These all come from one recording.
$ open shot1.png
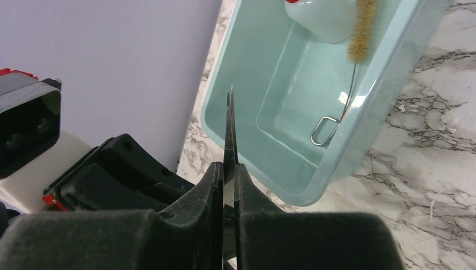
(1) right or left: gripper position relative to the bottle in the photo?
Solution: left
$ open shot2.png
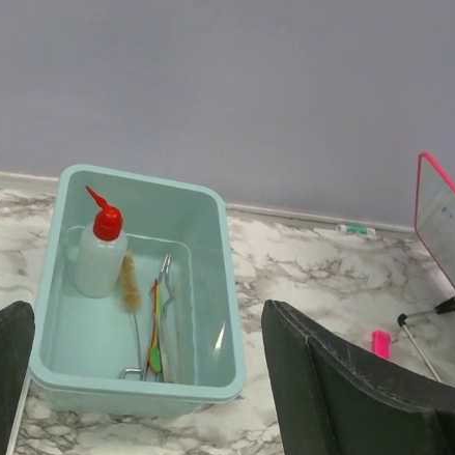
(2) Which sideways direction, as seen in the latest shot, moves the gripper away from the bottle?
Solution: right
